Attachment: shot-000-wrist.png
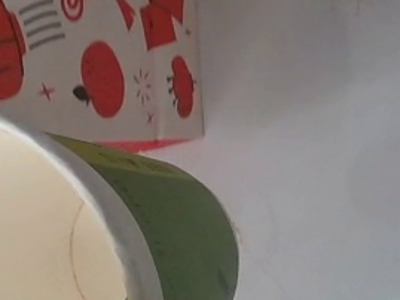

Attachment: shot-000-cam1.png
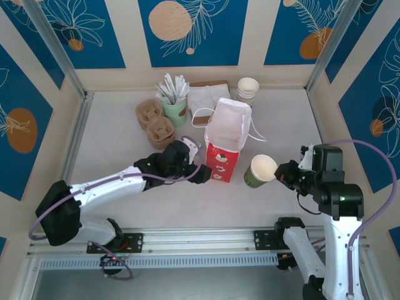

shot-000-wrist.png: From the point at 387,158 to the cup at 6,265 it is 22.4 centimetres.
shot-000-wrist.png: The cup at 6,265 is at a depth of 16.5 centimetres.
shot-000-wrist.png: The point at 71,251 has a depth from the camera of 18.8 centimetres.
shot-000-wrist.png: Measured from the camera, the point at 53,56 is 24.6 centimetres away.
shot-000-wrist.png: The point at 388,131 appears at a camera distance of 32.3 centimetres.
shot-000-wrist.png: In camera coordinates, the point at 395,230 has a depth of 32.3 centimetres.
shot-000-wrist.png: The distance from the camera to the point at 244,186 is 36.5 centimetres.
